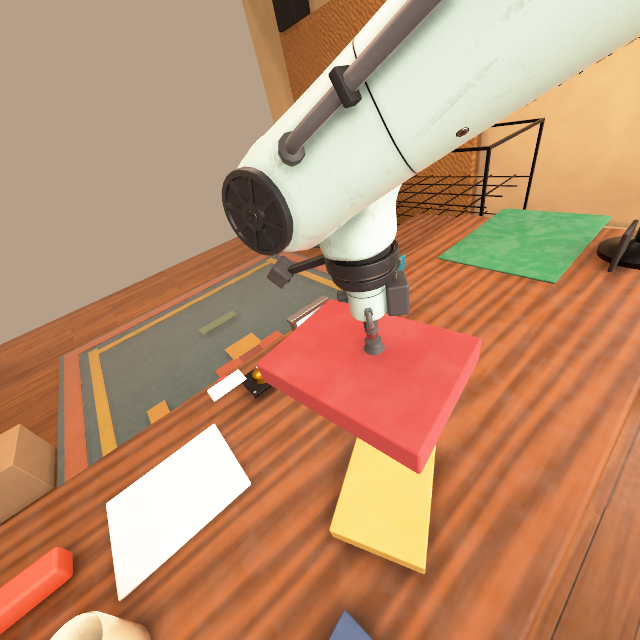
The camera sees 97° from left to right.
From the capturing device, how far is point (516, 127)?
2229mm

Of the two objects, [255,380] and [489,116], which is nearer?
[489,116]

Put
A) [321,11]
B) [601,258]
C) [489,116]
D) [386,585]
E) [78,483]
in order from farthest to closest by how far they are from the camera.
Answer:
[321,11] > [601,258] > [78,483] > [386,585] > [489,116]

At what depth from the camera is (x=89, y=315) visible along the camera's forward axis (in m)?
3.42

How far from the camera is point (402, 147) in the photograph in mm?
107

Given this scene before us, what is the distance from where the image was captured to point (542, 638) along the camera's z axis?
0.84 m

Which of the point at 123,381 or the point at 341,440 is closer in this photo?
the point at 341,440

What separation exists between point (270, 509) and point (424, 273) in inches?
38.10

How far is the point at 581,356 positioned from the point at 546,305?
21.5 centimetres

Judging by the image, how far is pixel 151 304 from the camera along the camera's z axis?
3.29 metres

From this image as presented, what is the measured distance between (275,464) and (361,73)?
70.3cm

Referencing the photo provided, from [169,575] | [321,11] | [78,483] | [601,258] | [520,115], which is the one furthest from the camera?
[321,11]

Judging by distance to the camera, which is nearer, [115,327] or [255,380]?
[255,380]

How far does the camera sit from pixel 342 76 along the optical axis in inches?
3.75

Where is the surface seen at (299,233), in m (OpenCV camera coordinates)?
(-0.011, -0.048, 0.158)

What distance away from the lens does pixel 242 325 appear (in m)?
2.47

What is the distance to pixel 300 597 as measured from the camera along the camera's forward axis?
0.46m

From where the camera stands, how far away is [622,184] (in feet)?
6.44

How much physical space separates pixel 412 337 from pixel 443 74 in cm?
27.9

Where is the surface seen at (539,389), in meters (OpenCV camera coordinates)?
(0.508, 0.161, 0.655)

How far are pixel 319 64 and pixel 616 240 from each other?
337.5cm

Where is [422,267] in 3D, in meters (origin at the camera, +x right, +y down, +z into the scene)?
(0.431, -0.221, 1.191)

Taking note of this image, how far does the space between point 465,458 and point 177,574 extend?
1.942ft
